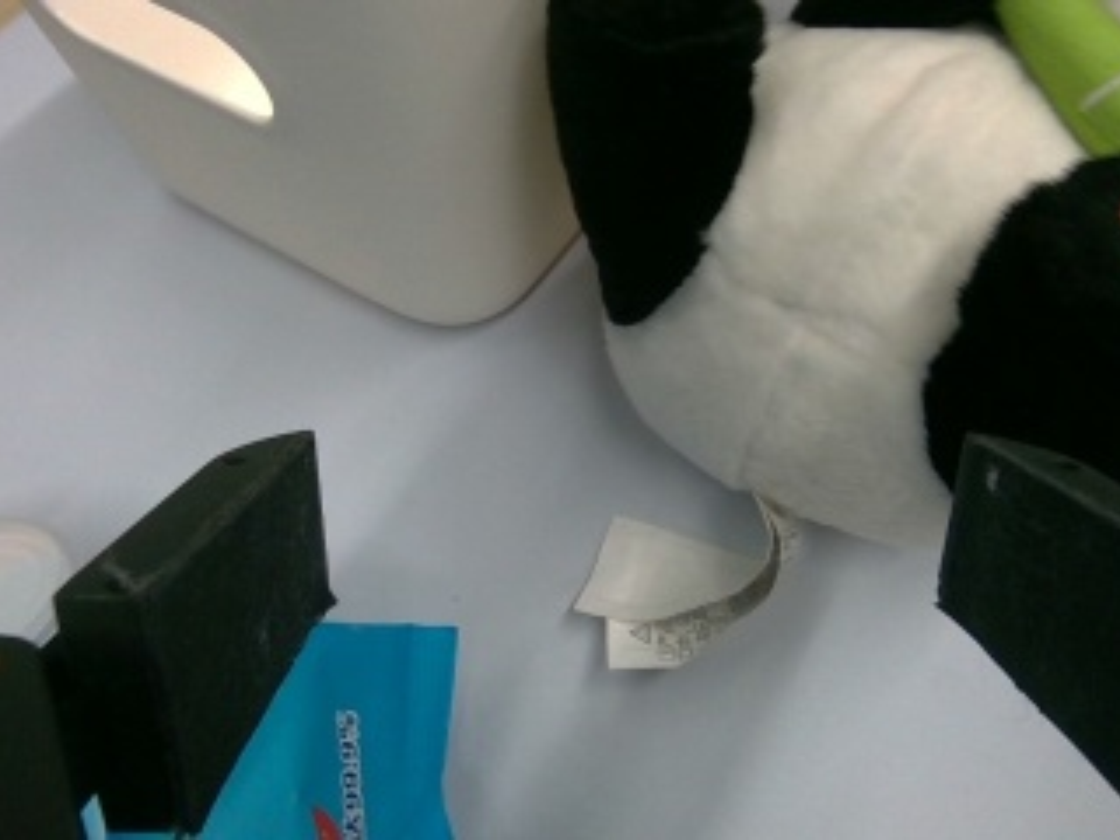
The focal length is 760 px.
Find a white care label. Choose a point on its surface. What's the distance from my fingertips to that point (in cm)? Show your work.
Where the fingertips would meet: pixel (635, 463), depth: about 11.2 cm
White care label: pixel (684, 593), depth: about 21.7 cm
Forward = object depth - fingertip depth = 21.7 - 11.2 = 10.5 cm
Right of the fingertips: about 2.4 cm
Down from the fingertips: about 4.3 cm
Total distance = sqrt(forward^2 + right^2 + down^2) = sqrt(10.5^2 + 2.4^2 + 4.3^2) = 11.6 cm
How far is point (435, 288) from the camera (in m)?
0.228
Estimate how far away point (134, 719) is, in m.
0.065
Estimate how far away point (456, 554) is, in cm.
22.3
